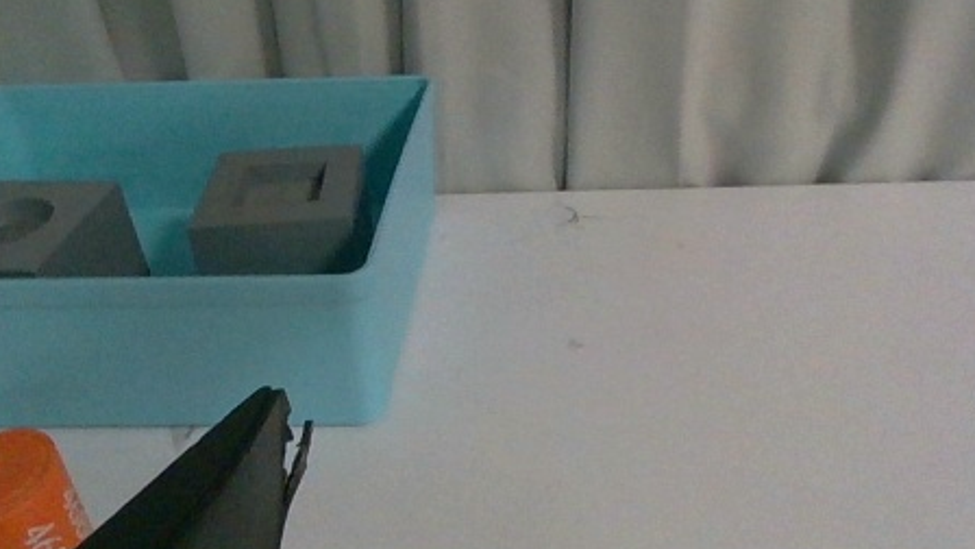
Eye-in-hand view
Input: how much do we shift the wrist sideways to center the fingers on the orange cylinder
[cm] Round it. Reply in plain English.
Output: The lateral move that lines the hand up with the orange cylinder is 21 cm left.
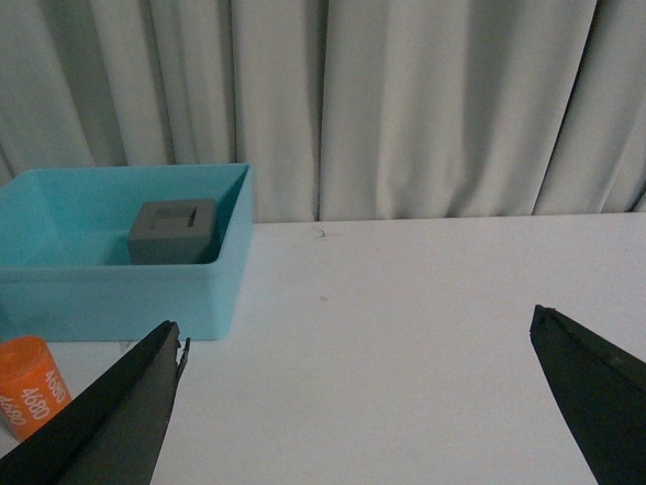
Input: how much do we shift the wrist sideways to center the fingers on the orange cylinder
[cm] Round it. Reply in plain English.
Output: The lateral move that lines the hand up with the orange cylinder is 22 cm left.
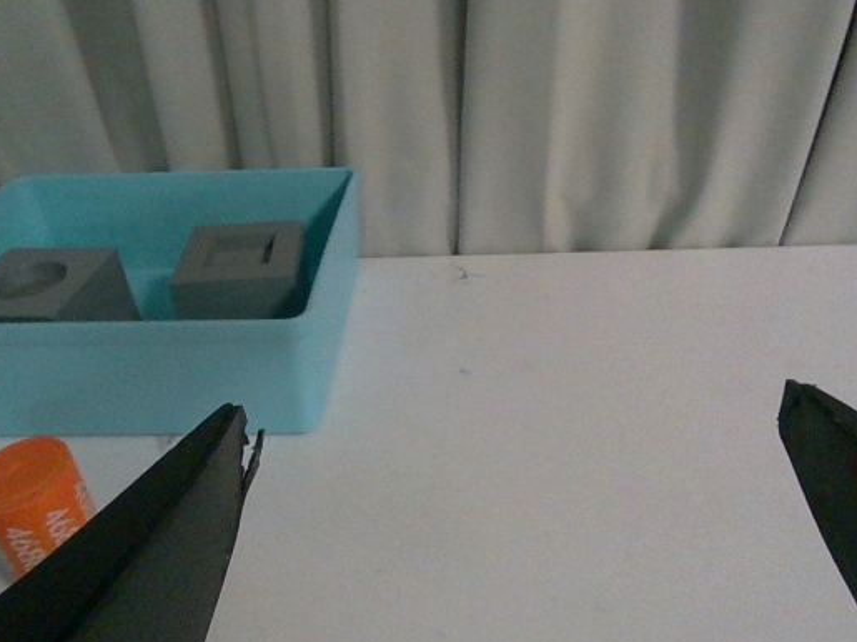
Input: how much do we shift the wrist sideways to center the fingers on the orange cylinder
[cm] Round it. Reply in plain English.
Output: The lateral move that lines the hand up with the orange cylinder is 21 cm left.
